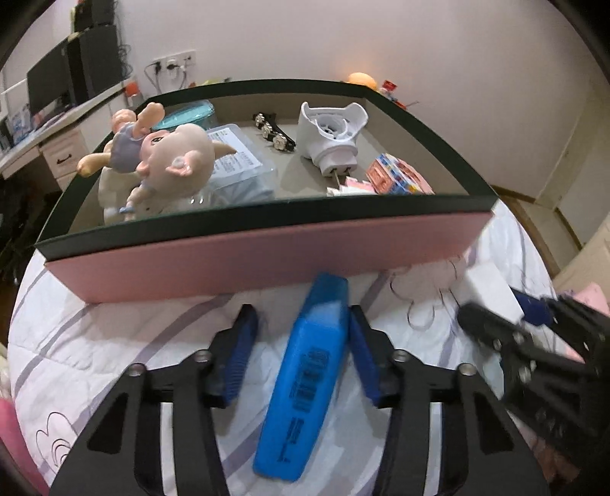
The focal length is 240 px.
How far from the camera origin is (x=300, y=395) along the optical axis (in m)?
0.08

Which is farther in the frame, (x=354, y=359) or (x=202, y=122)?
(x=202, y=122)

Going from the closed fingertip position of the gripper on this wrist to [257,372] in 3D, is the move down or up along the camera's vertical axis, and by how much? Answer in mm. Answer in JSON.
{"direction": "down", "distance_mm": 23}

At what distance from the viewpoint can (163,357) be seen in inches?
3.79

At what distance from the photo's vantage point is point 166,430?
73mm

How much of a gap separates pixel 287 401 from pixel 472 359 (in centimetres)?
11.3

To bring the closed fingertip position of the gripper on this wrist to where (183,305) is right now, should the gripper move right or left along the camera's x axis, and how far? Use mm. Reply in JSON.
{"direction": "left", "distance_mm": 63}

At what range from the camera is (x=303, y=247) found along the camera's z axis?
0.10 metres

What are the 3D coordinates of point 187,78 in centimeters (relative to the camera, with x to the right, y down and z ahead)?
(-57.4, -88.7, 85.9)

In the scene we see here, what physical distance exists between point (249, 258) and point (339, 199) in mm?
45

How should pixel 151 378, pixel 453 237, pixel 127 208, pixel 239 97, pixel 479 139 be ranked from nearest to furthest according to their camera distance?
pixel 151 378
pixel 127 208
pixel 453 237
pixel 239 97
pixel 479 139

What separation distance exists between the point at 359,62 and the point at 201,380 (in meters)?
1.35

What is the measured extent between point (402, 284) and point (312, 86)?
0.25 metres

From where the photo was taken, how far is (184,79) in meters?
0.86

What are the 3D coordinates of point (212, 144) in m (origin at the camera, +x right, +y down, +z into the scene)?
(-0.044, -0.054, 0.105)

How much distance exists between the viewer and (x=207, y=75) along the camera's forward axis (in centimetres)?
87.7

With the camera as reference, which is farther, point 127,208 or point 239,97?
point 239,97

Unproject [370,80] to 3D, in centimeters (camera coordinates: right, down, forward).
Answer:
(32.2, -77.3, 82.6)

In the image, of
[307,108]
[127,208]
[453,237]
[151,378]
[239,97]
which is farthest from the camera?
[239,97]

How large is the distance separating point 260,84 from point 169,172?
8.36 inches

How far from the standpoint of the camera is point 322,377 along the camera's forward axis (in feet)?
0.28

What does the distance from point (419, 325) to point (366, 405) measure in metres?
0.06

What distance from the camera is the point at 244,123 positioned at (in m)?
0.25

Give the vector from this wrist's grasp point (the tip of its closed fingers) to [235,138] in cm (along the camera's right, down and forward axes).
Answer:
(-4.8, -12.0, 2.9)

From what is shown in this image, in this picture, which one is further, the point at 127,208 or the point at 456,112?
the point at 456,112

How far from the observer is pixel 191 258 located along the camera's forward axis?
0.305 ft

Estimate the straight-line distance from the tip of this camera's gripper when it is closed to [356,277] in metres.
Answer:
0.04
